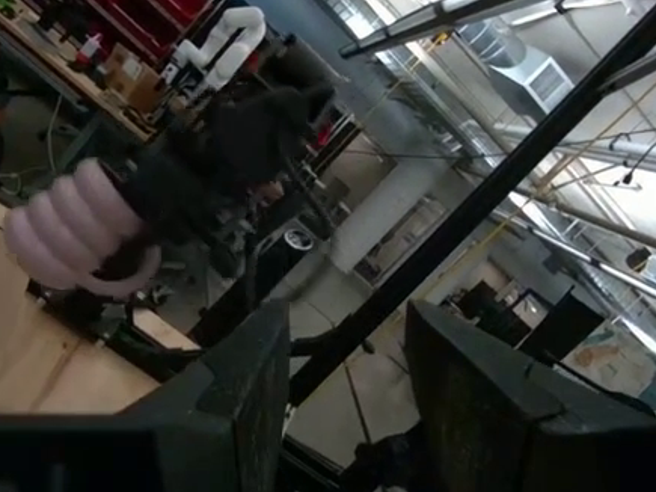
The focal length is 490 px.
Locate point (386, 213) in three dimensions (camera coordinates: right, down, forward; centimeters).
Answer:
(60.4, -33.9, 509.1)

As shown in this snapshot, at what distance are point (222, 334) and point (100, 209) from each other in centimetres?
170.0

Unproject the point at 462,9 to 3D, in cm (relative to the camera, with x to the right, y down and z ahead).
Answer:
(77.5, -136.7, 282.4)

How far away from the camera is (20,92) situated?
3.164m

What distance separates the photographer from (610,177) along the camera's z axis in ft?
13.147

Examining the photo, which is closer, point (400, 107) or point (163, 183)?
point (163, 183)

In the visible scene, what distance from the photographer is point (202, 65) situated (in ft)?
8.475

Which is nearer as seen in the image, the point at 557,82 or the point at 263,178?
the point at 263,178

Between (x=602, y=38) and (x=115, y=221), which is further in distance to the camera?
(x=602, y=38)

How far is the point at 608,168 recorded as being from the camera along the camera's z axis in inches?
144.37

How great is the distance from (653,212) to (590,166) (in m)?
0.590

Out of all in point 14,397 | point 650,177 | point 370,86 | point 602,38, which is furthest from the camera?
point 370,86

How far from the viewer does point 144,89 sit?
9.272ft

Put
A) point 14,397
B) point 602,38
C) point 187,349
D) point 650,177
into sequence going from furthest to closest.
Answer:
point 650,177
point 602,38
point 187,349
point 14,397

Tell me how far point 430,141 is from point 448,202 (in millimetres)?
672

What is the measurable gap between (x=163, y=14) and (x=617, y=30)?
319.9 cm

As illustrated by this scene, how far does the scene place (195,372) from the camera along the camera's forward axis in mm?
71

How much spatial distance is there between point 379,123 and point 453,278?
1.879 meters

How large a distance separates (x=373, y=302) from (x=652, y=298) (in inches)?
178.64

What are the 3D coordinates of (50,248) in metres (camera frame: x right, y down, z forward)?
(-0.227, 0.002, 0.388)

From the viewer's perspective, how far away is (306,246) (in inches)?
77.93

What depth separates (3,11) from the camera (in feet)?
8.072

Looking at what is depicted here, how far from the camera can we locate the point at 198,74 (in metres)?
2.723
